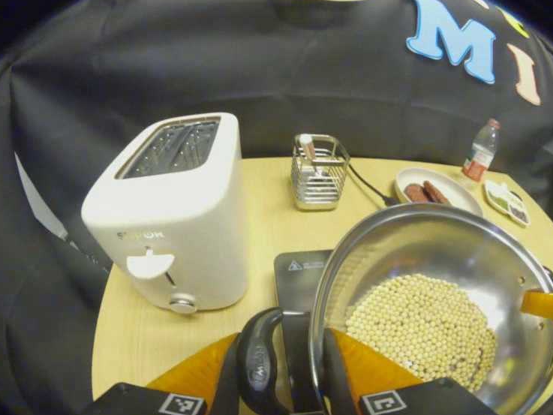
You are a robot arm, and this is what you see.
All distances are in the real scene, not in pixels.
The Euclidean distance from the spot at pixel (435, 219) to the spot at pixel (100, 341) measures 452 mm.
The distance of the spot at pixel (278, 93) from the spot at pixel (478, 184) is about 564 mm.
Comparing how far the spot at pixel (435, 219) and the spot at pixel (278, 93) are from the camera, the nearer is the spot at pixel (435, 219).
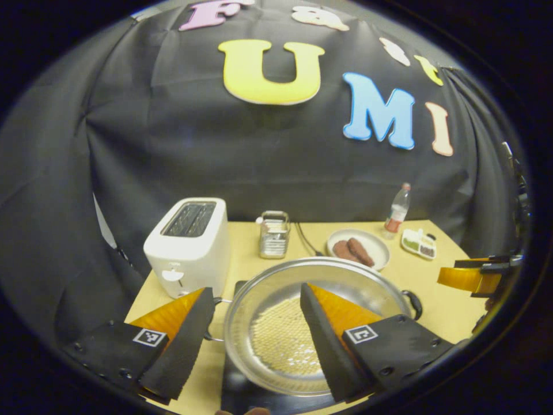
The Euclidean distance from the spot at pixel (177, 115) to the spot at pixel (159, 260) measures 497 mm.
The distance of the spot at pixel (334, 332) from the spot at pixel (237, 166) is about 565 mm.
Comparing how far the spot at pixel (159, 260) and the spot at pixel (132, 125) are from the camera, the nearer is the spot at pixel (159, 260).
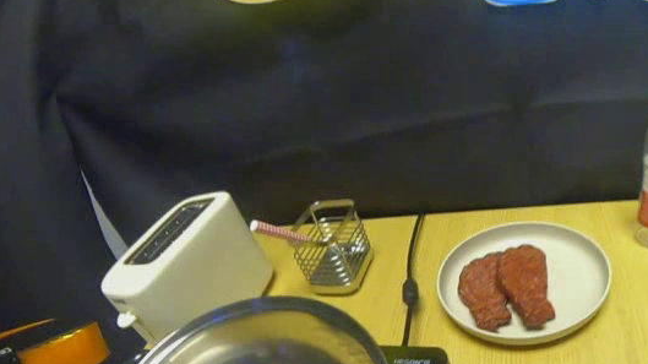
The Euclidean distance from the spot at pixel (550, 112) to the spot at pixel (372, 86) measures 262 mm.
The distance of the spot at pixel (140, 189) from the spot at pixel (608, 63) is about 775 mm.
Comparing how far the spot at pixel (608, 63) and the spot at pixel (372, 86) are from the camera, the nearer is the spot at pixel (608, 63).
